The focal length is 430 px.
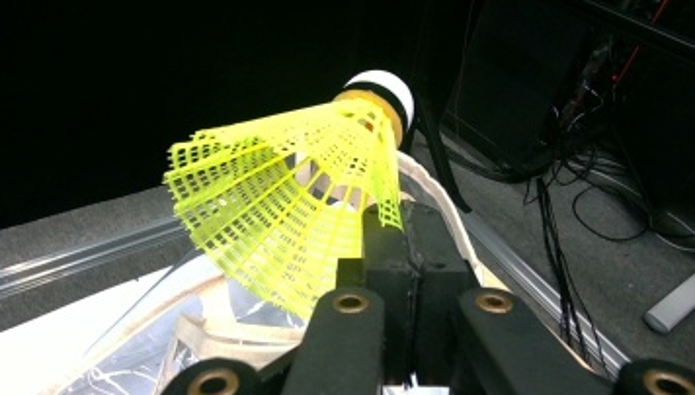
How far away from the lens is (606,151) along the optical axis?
1.789 m

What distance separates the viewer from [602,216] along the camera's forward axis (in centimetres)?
151.4

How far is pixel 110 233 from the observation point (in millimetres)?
1288

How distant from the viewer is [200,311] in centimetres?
31.1

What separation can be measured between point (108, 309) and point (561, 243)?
54.37 inches

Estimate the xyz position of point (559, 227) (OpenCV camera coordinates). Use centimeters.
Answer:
(74.4, 10.7, 145.6)

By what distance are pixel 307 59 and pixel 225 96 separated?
0.268m

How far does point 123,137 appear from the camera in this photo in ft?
3.632

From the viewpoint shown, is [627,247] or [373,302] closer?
[373,302]

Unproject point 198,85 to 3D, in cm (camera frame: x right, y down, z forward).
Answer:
(-39.1, -29.4, 113.4)

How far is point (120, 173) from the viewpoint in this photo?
1.163 m

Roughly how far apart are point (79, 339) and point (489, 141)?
5.082 feet

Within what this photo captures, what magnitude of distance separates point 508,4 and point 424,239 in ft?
4.967

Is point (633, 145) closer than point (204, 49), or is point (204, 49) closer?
point (204, 49)

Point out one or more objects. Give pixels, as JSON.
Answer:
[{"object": "shuttlecock", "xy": [286, 206]}]

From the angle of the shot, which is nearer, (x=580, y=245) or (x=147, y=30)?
(x=147, y=30)

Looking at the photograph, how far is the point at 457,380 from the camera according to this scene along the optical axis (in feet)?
0.252

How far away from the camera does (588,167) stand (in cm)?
169.9
